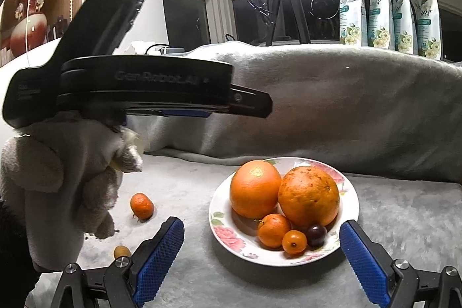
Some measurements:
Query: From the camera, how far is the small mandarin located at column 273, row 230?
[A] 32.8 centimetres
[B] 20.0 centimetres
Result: B
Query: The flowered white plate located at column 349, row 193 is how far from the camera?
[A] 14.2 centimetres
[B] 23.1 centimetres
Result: B
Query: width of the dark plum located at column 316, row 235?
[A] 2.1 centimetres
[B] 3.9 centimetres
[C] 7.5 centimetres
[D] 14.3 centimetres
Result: A
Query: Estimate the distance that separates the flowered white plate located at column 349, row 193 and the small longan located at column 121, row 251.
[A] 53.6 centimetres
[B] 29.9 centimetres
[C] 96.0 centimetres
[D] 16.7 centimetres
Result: B
